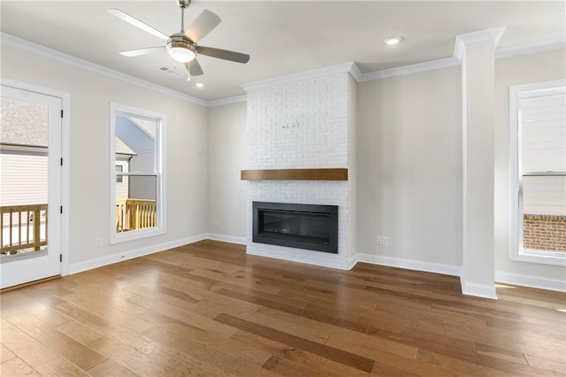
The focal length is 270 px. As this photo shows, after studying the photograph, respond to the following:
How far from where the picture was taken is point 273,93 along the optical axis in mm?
4527

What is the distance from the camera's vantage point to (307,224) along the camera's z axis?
436cm

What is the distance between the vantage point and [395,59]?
12.1ft

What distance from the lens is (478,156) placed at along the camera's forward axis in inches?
119

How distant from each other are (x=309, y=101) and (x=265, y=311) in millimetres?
3060

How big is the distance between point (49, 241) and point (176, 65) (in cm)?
292

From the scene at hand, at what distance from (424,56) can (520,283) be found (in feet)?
10.2

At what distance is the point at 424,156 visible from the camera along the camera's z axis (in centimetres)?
385

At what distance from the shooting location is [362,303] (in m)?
2.87

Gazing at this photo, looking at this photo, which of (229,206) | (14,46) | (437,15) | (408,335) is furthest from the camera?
(229,206)

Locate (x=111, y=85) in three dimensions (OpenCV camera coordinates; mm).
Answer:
(-2630, -1584, 4164)

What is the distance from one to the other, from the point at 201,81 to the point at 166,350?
400 cm

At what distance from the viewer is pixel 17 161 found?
3227mm

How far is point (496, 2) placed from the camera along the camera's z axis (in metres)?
2.49

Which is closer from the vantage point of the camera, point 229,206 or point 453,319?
point 453,319

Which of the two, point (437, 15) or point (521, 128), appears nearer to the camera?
point (437, 15)

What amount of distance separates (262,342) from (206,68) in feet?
12.0

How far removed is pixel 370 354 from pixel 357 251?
7.79ft

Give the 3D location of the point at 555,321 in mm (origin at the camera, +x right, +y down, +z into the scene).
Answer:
(2498, 1219, 2480)

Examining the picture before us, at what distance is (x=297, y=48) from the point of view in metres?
3.39

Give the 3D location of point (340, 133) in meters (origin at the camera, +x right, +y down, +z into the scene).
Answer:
(0.85, -0.81, 3.98)

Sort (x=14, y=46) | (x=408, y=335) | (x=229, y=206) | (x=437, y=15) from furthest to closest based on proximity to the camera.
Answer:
(x=229, y=206) > (x=14, y=46) > (x=437, y=15) > (x=408, y=335)

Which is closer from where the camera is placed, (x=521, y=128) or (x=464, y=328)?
(x=464, y=328)
